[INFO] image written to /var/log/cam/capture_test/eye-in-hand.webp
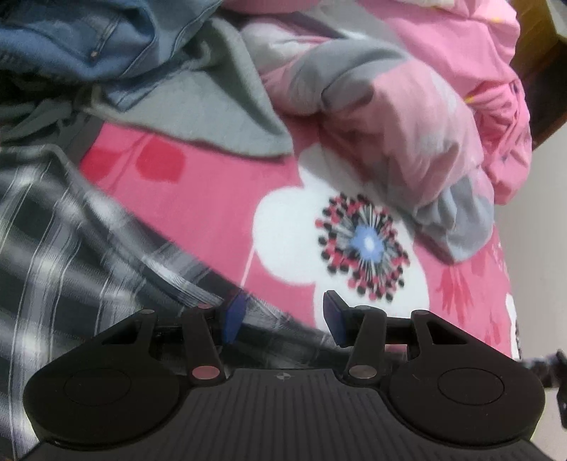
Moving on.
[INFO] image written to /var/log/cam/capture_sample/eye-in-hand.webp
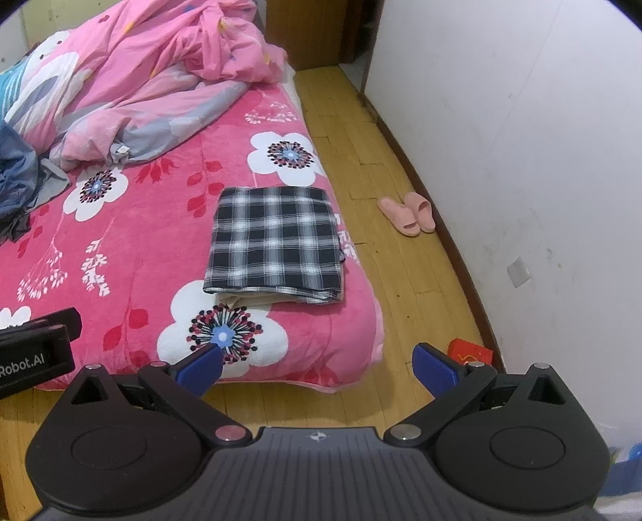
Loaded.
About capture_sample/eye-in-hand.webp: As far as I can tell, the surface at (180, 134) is 739 mm from the camera.
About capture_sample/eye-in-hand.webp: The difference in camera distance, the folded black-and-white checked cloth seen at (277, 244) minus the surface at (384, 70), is -922 mm.
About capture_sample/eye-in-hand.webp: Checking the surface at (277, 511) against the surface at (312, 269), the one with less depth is the surface at (277, 511).
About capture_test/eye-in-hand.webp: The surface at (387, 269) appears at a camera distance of 273 mm.
